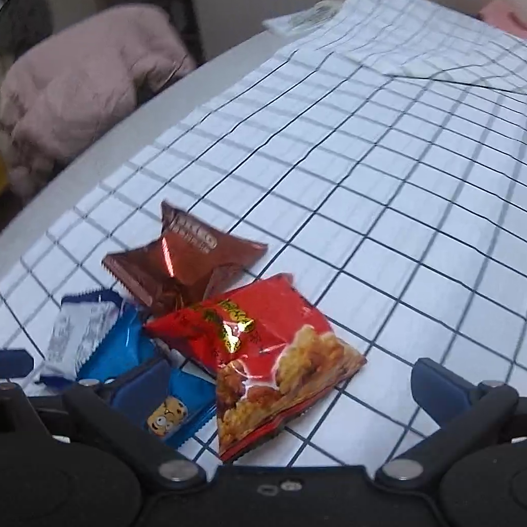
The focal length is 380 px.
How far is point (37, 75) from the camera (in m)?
0.721
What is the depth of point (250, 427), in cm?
17.5
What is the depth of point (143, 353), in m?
0.192
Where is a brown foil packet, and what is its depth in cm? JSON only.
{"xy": [191, 262], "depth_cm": 23.6}
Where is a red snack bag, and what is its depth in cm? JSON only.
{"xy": [273, 354], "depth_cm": 18.1}
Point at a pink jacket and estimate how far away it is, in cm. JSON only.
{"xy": [74, 84], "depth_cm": 71.4}
